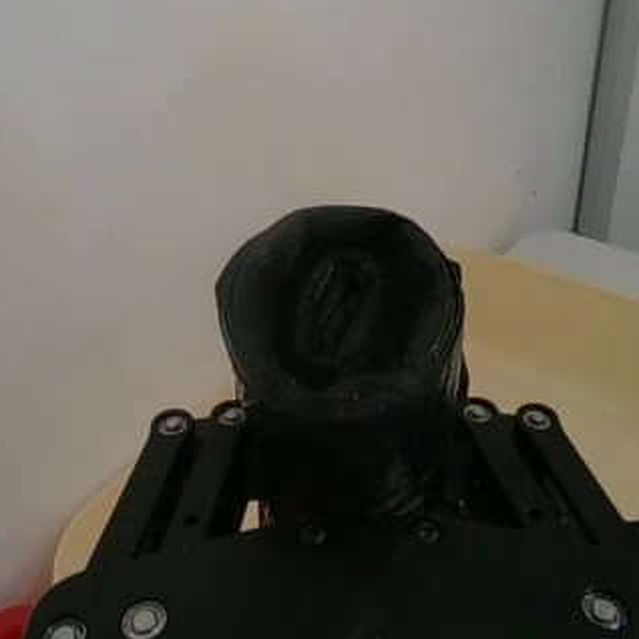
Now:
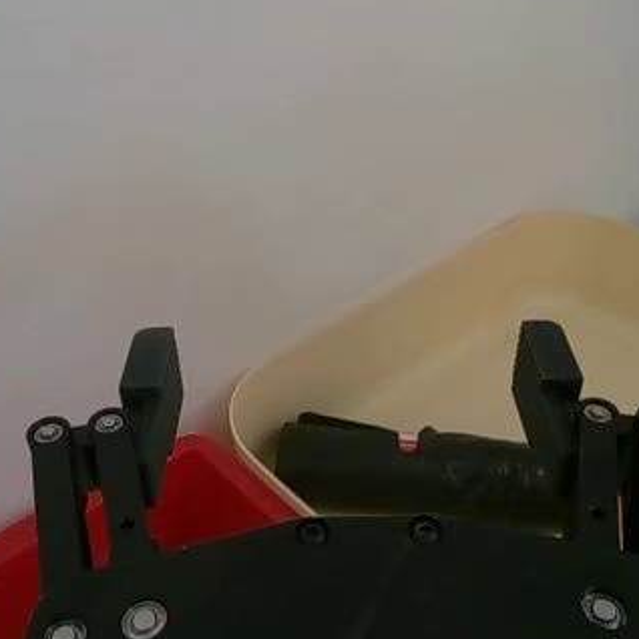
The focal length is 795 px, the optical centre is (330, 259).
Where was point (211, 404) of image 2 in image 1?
[34, 565]
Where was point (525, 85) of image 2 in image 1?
[357, 127]
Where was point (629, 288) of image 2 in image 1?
[506, 320]
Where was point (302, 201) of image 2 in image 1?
[98, 317]
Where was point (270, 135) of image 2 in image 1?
[35, 256]
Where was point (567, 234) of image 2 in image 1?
hidden
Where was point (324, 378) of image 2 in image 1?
hidden
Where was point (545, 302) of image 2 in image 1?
hidden
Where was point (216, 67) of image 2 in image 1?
out of view
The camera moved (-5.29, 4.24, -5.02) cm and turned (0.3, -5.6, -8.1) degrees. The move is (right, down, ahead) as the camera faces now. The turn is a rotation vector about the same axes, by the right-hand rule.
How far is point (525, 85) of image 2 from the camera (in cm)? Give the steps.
Same point in image 1: (357, 127)
Lens distortion: small
Corrected for the turn = (357, 127) rotated by (-0.3, 5.6, 8.1) degrees = (453, 141)
Shift in x = 453 - 525 = -72 px
Pixels from centre = 453 - 330 = 123 px
Depth = (focal length · move right - pixels from centre · move ahead) / shift = (795 · (-5.29) - 123 · (-5.02)) / (-72) = (-4205.55 - (-617.46)) / (-72) = -3588.09 / (-72) = 49.8 cm
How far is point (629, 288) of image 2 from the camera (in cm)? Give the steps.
Same point in image 1: (506, 320)
Lens distortion: small
Corrected for the turn = (506, 320) rotated by (-0.3, 5.6, 8.1) degrees = (578, 356)
Shift in y = 356 - 288 = 68 px
Pixels from centre = 356 - 259 = 97 px
Depth = (focal length · move down - pixels from centre · move ahead) / shift = (795 · 4.24 - 97 · (-5.02)) / 68 = (3370.8 - (-486.94)) / 68 = 3857.74 / 68 = 56.7 cm
